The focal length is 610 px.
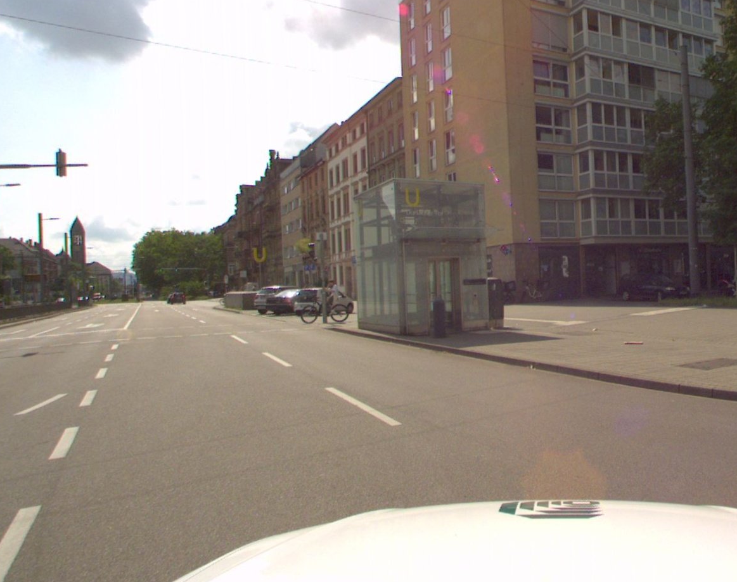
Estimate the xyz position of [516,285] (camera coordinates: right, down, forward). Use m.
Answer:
(8.13, -0.29, 32.81)

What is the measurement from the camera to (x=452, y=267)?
1803 cm

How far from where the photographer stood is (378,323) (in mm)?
18774

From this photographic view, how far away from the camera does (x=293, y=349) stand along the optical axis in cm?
1638

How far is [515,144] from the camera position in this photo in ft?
107

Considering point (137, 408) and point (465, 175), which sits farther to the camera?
point (465, 175)

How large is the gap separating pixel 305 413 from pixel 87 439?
2204mm

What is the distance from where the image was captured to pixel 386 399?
8.80 m

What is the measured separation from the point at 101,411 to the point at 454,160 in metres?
33.2

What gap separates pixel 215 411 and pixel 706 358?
7.69 metres

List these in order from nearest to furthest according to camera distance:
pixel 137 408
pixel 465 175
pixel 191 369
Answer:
pixel 137 408, pixel 191 369, pixel 465 175

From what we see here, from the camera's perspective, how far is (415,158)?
1810 inches

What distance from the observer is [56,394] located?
11417mm

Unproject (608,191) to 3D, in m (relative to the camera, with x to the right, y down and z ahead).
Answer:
(13.68, -5.65, 33.00)

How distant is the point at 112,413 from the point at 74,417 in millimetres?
404

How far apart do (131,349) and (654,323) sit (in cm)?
1430

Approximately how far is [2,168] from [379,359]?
1606cm

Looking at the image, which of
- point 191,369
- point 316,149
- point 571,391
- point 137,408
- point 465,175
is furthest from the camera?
point 316,149

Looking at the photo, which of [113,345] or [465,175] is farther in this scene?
[465,175]

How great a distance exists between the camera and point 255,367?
13104 mm

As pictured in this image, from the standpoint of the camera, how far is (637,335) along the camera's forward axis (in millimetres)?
14181

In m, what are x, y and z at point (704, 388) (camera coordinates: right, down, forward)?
(4.28, 1.27, 7.12)

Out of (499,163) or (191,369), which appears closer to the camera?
(191,369)
